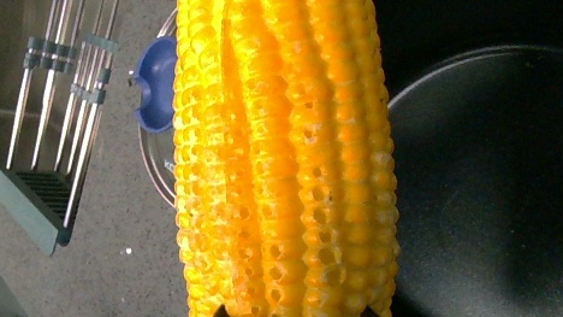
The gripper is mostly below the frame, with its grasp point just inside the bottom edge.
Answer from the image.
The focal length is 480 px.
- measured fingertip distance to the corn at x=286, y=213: 2.4 centimeters
